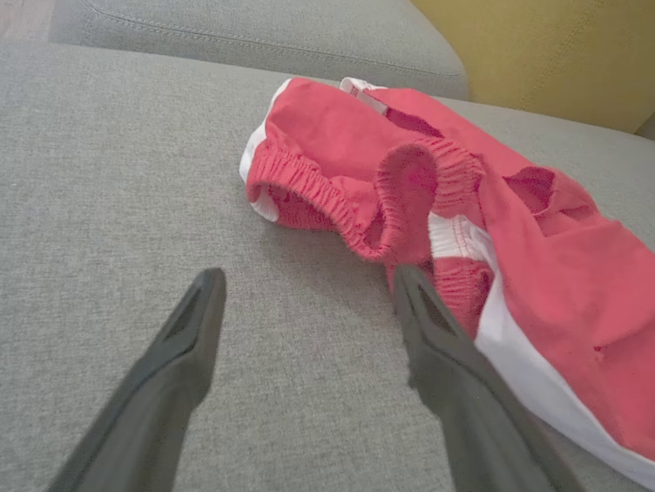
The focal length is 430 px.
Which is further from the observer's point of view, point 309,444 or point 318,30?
point 318,30

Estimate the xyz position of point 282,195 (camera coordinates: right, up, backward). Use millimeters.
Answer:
(-21, 23, -198)

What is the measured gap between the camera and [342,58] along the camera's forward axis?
532 mm

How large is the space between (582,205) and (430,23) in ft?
2.078

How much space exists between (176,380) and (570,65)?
69.1cm

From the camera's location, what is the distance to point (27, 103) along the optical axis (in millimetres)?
232

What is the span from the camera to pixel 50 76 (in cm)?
25.9

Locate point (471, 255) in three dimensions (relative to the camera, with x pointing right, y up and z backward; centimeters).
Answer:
(5.9, -0.4, -17.9)

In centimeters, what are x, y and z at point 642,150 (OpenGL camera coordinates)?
(38.8, 11.8, -53.2)

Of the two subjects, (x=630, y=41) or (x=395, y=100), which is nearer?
(x=395, y=100)

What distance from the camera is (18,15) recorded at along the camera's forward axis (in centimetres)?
96.7

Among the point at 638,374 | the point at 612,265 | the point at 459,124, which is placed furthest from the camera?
the point at 459,124

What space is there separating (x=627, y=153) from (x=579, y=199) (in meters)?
0.296

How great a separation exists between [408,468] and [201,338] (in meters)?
0.119

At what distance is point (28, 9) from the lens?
997 millimetres

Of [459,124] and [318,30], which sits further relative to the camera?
[318,30]

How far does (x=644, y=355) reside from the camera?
21.6cm

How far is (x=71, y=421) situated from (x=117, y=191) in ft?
0.364

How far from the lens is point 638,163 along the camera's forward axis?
0.468 metres

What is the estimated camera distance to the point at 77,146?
0.218 m

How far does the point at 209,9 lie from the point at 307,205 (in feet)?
1.263

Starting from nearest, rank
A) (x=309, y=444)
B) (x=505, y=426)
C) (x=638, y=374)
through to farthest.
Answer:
1. (x=505, y=426)
2. (x=309, y=444)
3. (x=638, y=374)

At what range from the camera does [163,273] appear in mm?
181
